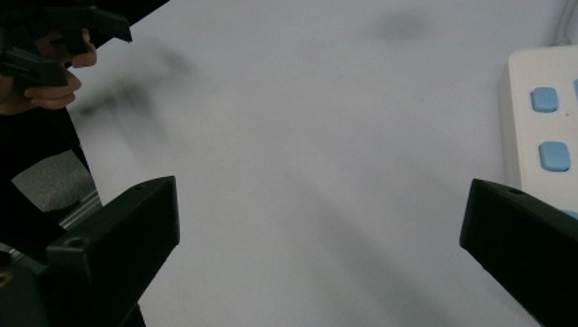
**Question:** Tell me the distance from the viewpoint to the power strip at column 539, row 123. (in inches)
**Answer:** 6.8 in.

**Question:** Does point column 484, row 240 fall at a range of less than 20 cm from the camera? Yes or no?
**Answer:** yes

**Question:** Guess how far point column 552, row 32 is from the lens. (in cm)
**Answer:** About 23.8 cm.

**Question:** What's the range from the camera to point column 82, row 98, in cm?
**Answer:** Point column 82, row 98 sits about 43.0 cm away.

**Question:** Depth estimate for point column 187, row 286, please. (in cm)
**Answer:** I'd say 22.0 cm.

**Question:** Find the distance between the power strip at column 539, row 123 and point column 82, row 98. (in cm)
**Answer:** ~52.2 cm

